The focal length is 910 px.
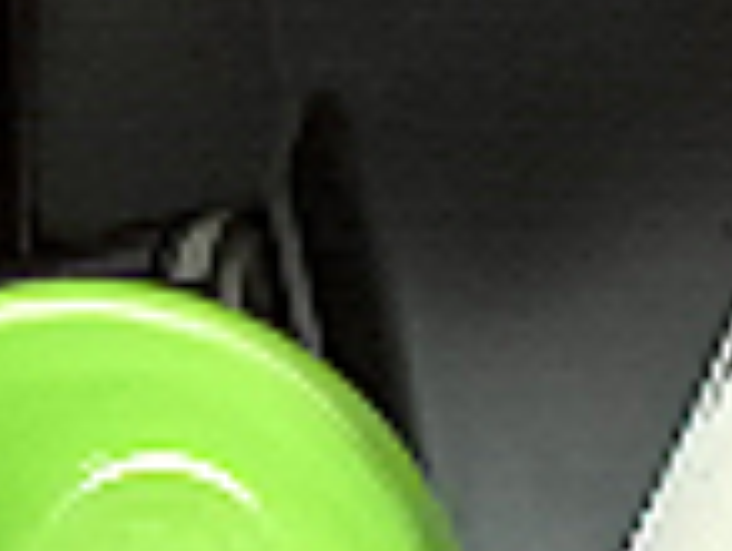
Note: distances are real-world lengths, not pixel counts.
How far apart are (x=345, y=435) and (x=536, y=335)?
9.49 inches

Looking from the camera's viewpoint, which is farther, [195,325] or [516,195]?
[516,195]

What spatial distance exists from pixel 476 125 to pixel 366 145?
0.050 metres

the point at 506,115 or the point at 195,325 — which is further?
the point at 506,115

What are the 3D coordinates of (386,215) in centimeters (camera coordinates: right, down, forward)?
(0.9, -2.7, 41.1)

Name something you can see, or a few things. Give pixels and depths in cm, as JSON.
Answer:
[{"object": "green bowl", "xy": [85, 545], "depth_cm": 18.0}]

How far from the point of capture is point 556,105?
0.396 metres

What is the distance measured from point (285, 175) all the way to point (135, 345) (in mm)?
240

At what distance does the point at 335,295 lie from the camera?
0.412 m

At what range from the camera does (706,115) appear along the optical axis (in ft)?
1.240

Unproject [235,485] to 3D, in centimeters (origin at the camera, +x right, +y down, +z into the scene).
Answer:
(-2.6, 4.2, 17.8)

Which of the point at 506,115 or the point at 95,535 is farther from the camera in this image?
the point at 506,115

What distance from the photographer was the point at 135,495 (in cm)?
18.0

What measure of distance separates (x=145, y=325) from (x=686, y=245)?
27.8cm

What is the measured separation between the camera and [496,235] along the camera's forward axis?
15.67 inches

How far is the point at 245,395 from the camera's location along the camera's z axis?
165 millimetres

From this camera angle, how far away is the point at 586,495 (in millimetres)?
381

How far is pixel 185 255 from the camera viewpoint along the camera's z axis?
35.8 centimetres
